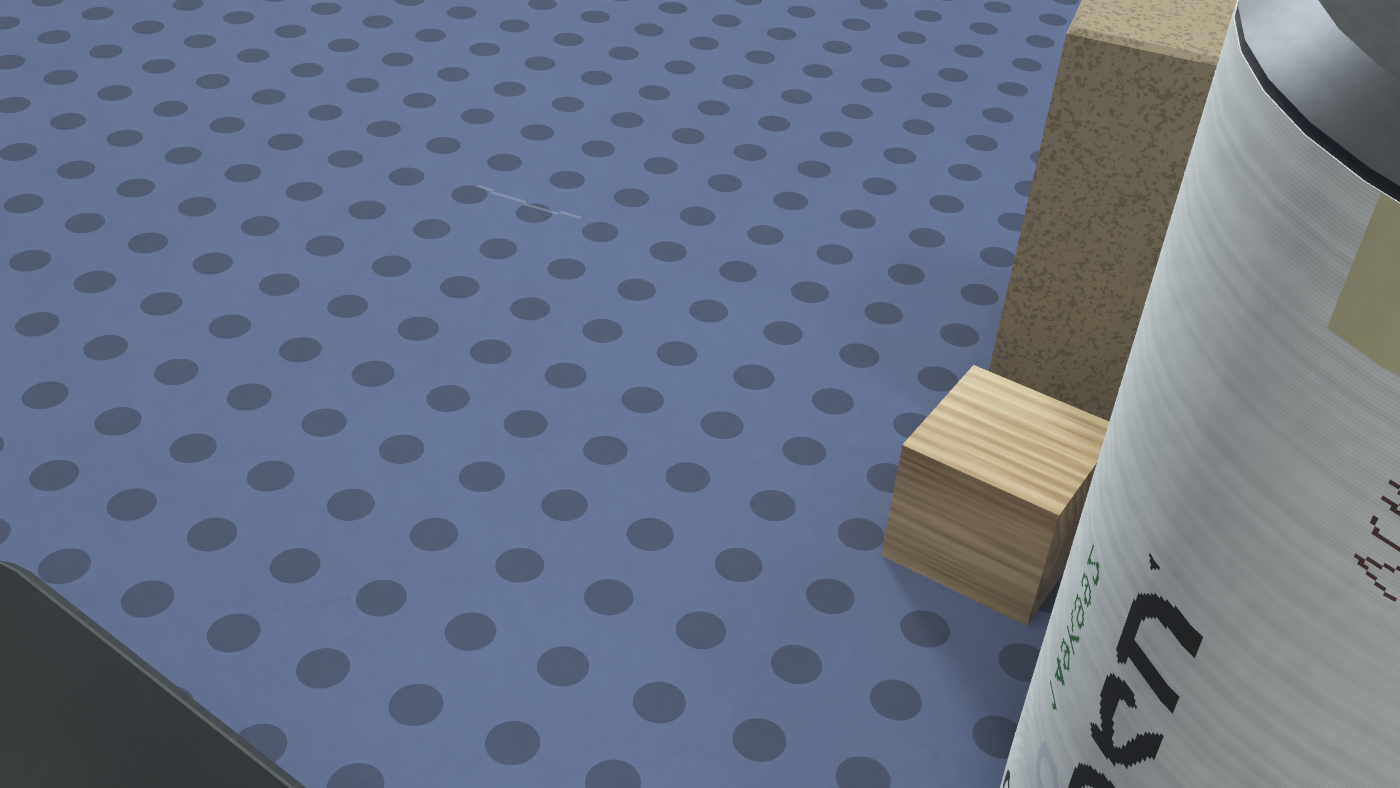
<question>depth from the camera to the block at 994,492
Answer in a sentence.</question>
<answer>Its depth is about 0.202 meters.</answer>
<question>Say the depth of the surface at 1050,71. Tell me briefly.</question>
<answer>Depth: 0.348 meters.</answer>
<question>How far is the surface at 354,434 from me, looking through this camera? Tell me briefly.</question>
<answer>Close to 0.234 meters.</answer>
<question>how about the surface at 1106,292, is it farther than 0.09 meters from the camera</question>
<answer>yes</answer>
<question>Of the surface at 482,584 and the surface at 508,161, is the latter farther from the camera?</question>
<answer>yes</answer>
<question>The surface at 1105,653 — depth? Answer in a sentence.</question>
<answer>I'd estimate 0.142 meters.</answer>
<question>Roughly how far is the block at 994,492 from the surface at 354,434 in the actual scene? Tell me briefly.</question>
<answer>Approximately 0.099 meters.</answer>
